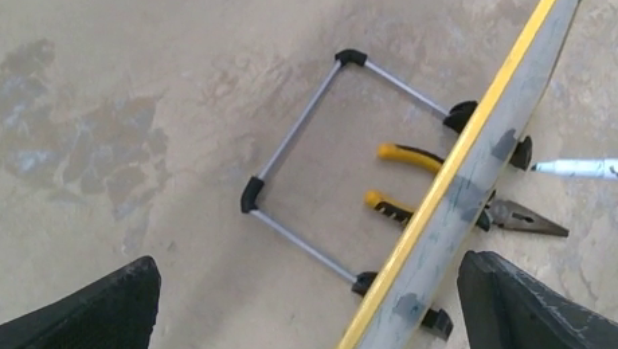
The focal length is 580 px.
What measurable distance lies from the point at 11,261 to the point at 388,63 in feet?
0.995

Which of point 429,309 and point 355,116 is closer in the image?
point 429,309

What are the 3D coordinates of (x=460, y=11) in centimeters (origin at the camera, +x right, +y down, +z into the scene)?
(13.0, -14.0, 48.4)

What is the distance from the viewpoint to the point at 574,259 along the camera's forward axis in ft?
1.430

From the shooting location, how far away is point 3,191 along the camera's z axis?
395mm

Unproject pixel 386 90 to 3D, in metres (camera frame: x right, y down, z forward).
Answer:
(0.062, -0.066, 0.454)

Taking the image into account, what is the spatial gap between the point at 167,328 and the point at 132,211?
0.082m

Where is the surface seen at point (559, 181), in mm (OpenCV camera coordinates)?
(203, 6, 453)

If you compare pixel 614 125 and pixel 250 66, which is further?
pixel 614 125

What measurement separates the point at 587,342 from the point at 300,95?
1.215ft

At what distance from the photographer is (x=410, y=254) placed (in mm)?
198

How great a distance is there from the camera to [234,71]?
1.444 ft

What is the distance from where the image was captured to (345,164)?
0.432 metres

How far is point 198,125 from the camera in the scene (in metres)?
0.425

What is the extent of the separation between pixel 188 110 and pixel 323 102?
0.328 ft

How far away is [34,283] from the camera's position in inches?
15.03

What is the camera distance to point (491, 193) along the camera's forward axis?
422mm

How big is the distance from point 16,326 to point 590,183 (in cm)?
45.6

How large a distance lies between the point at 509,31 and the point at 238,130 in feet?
0.820

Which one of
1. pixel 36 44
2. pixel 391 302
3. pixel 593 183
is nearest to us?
pixel 391 302

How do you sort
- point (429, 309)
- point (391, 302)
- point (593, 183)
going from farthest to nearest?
point (593, 183) > point (429, 309) > point (391, 302)

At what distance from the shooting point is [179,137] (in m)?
0.421

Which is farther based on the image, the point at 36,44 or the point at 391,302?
the point at 36,44
